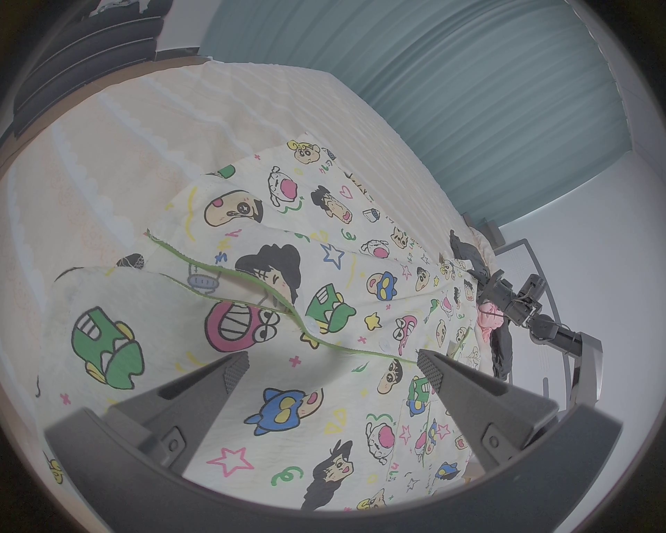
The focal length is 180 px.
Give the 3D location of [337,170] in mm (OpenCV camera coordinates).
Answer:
(8, -145, 253)

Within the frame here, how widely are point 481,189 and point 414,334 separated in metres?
1.80

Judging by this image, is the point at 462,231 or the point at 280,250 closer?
the point at 280,250

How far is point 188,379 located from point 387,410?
0.18m

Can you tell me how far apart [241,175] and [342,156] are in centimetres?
21.6

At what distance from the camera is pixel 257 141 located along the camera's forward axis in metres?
0.18

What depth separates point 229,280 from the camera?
10.8 cm

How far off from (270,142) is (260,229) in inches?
5.53

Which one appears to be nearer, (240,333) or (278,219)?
(240,333)

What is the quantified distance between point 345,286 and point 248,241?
0.320ft

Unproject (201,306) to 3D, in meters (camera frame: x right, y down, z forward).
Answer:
(-0.078, 0.024, 0.092)

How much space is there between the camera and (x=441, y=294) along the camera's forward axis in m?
0.33

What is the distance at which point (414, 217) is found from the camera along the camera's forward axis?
40.4 cm

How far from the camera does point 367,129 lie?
49.8cm

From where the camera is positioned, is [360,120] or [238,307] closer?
[238,307]

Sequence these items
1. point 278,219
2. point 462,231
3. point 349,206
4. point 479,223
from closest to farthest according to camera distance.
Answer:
point 278,219 < point 349,206 < point 462,231 < point 479,223

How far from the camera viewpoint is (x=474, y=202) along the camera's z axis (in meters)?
1.39

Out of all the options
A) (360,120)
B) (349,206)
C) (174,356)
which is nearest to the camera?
(174,356)

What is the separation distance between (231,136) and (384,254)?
0.25 meters

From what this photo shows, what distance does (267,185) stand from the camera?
0.526 feet

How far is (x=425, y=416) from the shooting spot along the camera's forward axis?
0.18 metres

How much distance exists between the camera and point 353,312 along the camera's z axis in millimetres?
168

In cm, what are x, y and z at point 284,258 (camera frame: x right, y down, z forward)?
(-3.8, -0.6, 14.0)
